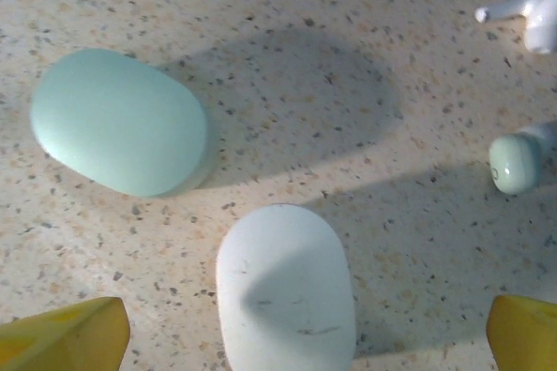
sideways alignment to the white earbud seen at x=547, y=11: 86 millimeters right
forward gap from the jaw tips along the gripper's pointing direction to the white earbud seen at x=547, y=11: 75 millimeters
